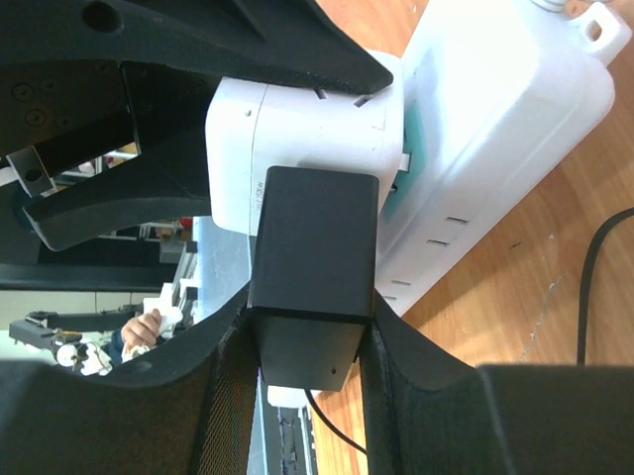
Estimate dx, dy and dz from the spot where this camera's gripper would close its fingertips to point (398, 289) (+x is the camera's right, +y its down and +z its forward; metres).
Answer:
(0.035, 0.002, 0.021)

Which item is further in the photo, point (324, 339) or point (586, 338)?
point (586, 338)

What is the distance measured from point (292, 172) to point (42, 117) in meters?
0.092

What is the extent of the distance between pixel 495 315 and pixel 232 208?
0.122 metres

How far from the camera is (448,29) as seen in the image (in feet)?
0.420

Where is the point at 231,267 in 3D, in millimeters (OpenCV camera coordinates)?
(-128, 45, 644)

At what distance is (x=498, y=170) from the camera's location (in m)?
0.119

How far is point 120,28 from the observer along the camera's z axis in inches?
4.47

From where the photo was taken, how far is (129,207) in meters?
0.168

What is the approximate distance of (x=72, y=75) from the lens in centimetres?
14.3

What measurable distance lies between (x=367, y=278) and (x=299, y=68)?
64mm

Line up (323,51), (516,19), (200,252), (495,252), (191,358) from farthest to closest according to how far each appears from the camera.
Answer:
(200,252) > (495,252) > (323,51) > (516,19) > (191,358)

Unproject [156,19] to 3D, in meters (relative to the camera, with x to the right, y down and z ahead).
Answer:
(-0.042, -0.058, 0.113)

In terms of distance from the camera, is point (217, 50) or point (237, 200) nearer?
point (217, 50)

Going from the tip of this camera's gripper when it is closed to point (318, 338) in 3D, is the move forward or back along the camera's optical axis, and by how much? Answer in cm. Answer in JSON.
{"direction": "back", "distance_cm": 3.9}

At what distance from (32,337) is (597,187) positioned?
45.82 inches

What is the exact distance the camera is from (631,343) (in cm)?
13.3

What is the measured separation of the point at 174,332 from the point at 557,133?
1068 millimetres

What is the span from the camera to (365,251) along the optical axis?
10.7 cm

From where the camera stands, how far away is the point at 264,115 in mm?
120

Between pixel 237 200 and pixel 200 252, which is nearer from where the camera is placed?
pixel 237 200

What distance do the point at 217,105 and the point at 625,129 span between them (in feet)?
0.438

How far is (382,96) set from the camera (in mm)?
129

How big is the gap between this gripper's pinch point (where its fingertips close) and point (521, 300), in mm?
89

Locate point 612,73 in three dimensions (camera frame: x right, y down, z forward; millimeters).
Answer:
(104, -57, 145)

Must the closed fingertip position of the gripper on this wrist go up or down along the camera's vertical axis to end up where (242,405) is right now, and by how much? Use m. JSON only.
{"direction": "down", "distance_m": 0.020}

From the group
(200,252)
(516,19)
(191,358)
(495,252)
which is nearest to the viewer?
(191,358)
